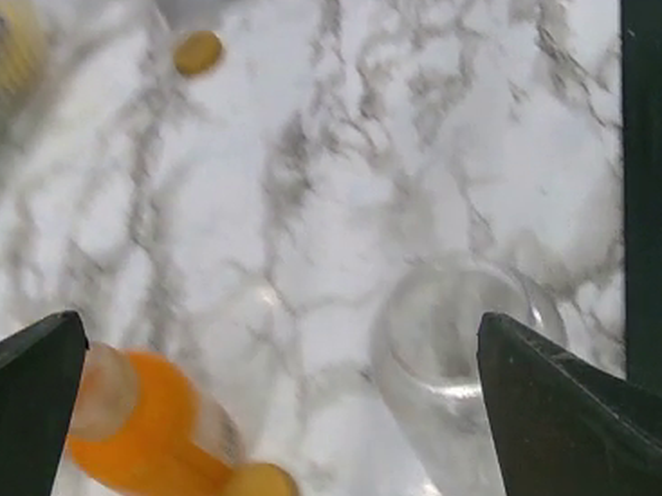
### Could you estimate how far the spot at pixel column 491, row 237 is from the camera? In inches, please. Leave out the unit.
15.7

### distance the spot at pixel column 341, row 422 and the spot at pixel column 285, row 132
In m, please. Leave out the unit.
0.211

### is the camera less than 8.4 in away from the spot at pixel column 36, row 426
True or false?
True

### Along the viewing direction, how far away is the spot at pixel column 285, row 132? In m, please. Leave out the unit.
0.486

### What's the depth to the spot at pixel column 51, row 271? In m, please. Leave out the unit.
0.479

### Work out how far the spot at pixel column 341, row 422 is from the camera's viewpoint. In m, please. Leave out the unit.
0.367

